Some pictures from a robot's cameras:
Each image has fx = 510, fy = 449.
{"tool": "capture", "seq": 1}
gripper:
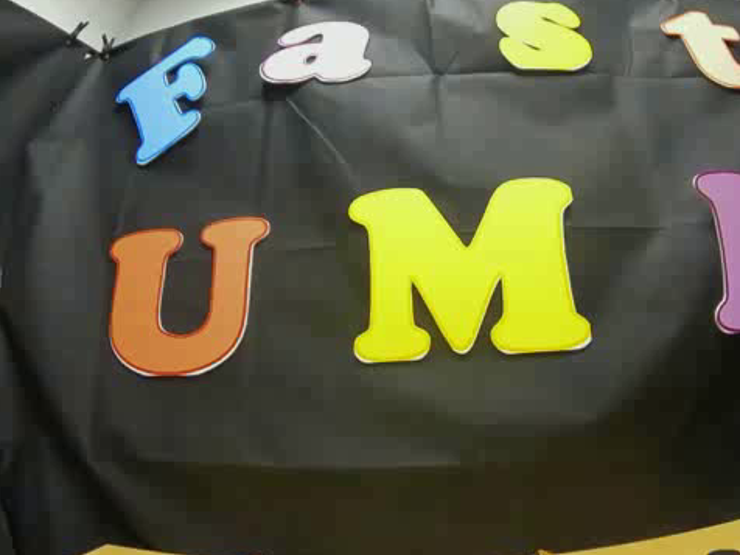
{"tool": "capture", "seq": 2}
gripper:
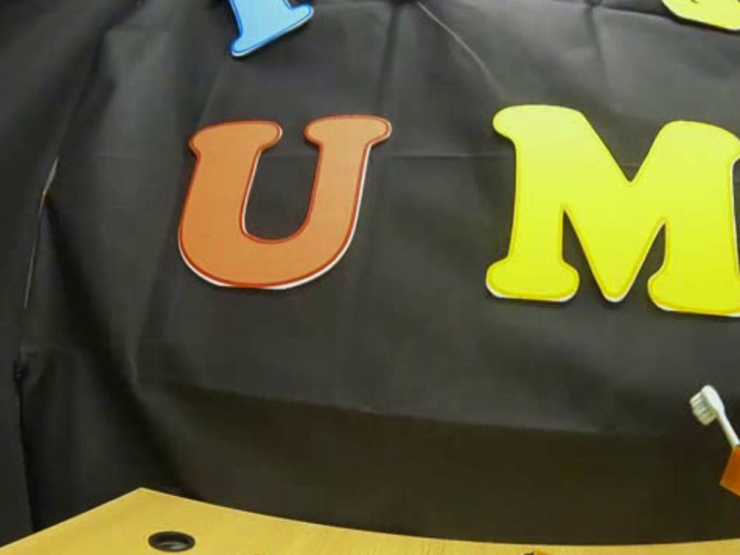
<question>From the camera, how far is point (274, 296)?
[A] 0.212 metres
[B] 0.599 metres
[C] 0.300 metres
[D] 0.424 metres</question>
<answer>B</answer>
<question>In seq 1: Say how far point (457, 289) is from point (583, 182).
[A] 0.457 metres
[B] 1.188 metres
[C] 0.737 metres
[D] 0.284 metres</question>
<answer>D</answer>
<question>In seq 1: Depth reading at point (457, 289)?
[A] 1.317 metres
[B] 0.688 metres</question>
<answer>B</answer>
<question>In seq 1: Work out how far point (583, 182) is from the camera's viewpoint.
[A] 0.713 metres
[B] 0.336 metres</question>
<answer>A</answer>
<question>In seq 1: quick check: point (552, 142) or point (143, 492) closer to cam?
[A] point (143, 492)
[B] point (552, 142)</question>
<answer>A</answer>
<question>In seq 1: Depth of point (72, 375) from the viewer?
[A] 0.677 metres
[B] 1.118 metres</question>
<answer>A</answer>
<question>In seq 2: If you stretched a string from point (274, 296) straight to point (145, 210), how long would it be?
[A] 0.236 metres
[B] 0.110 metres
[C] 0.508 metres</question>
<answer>A</answer>
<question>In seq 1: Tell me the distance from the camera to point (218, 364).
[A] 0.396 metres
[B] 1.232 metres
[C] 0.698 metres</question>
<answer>C</answer>
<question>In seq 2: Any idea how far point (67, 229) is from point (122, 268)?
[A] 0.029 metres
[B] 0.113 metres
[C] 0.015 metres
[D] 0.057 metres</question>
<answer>B</answer>
